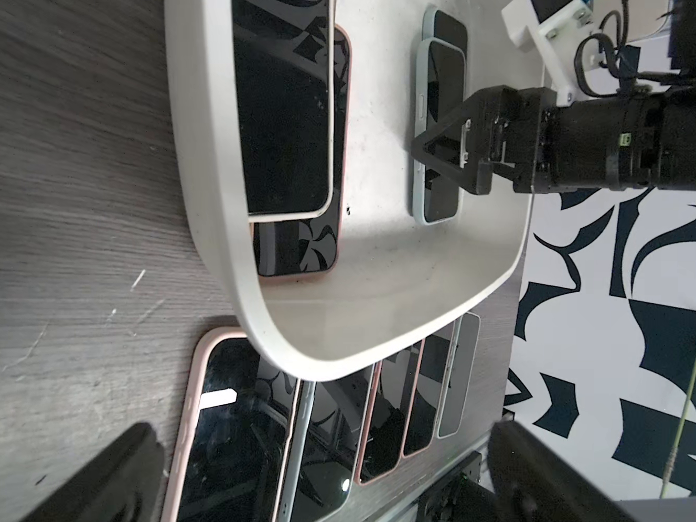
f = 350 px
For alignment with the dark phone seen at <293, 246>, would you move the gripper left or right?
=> Left.
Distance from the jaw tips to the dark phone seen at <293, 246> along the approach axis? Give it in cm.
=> 13.1 centimetres.
